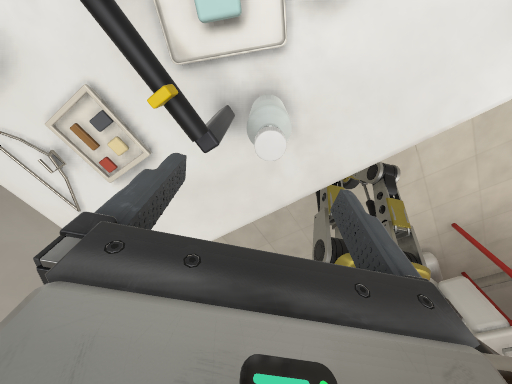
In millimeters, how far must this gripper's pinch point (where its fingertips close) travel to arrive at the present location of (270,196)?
312

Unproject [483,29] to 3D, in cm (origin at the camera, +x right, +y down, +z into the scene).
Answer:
(32.8, -23.5, 30.2)

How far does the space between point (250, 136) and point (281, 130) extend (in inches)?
2.23

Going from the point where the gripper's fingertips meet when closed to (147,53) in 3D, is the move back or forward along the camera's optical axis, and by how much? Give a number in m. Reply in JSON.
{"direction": "forward", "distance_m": 0.037}

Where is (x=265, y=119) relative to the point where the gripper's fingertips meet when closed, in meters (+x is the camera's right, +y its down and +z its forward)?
(0.006, -0.080, 0.094)

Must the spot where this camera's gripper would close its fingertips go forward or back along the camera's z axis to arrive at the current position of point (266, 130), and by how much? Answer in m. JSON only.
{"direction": "forward", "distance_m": 0.057}

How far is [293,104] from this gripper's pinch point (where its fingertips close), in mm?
263

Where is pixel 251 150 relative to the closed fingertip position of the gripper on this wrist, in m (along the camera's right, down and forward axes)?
(-0.014, -0.075, 0.256)

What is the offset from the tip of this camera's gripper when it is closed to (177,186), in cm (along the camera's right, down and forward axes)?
(-5.6, 0.2, -1.7)

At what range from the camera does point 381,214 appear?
0.81 meters

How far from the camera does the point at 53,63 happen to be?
1.124ft

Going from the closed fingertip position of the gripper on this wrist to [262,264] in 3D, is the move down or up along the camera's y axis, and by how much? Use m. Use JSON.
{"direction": "down", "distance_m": 0.027}

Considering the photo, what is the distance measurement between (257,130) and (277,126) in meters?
0.02

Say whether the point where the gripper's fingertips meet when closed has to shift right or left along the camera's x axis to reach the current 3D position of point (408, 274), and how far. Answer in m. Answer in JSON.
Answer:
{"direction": "right", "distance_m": 0.061}

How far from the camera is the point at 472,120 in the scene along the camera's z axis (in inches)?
47.31

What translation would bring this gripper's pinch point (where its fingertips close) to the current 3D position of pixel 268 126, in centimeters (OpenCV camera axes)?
(0.8, -6.4, 6.9)

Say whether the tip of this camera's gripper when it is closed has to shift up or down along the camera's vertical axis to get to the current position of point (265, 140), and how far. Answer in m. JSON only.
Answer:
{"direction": "up", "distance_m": 0.047}

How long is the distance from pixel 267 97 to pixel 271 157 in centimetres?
14.2

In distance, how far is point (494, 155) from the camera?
1304mm

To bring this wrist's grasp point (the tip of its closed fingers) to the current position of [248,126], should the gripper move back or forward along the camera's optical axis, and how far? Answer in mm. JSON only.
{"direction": "forward", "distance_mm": 116}
